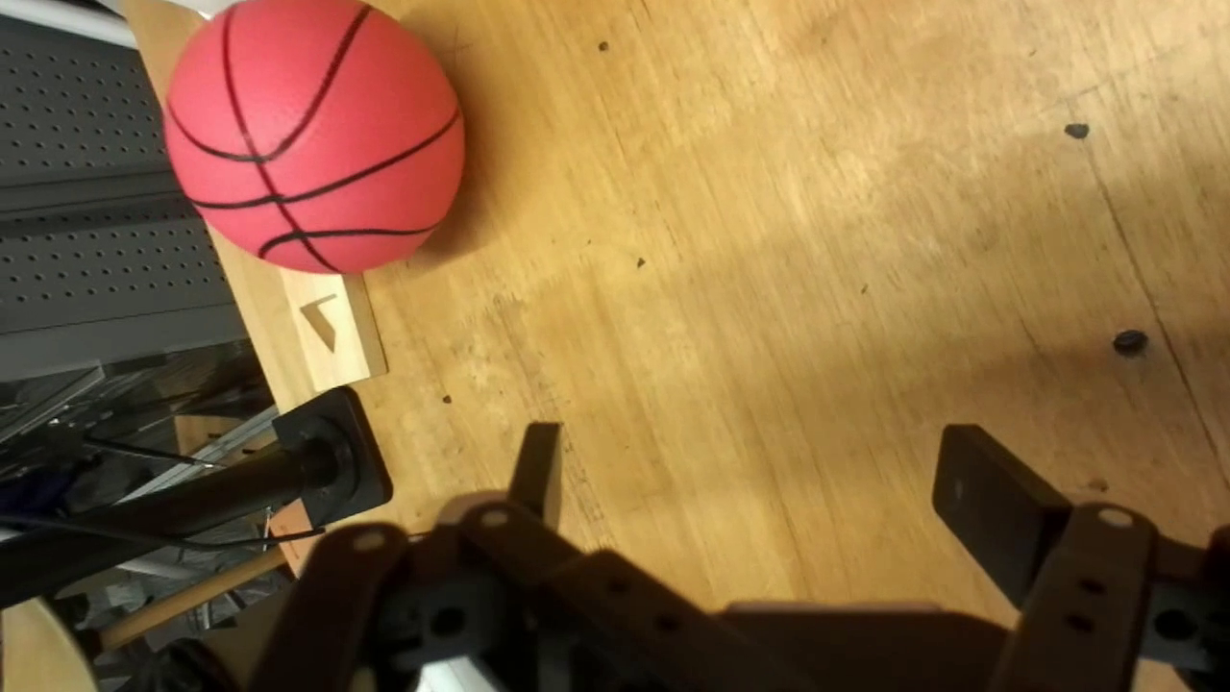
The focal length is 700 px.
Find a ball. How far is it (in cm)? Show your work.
Pixel: (313, 113)
Edges: (165, 136), (462, 136)
Size in the image = 462 - 165 = 297 px
True size ≈ 11.9 cm
Depth = focal length · true size / size in the image = 700 · 11.9 / 297 = 28.0 cm
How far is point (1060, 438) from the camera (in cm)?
23.9
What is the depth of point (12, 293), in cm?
84.5
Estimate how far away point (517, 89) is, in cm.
32.5
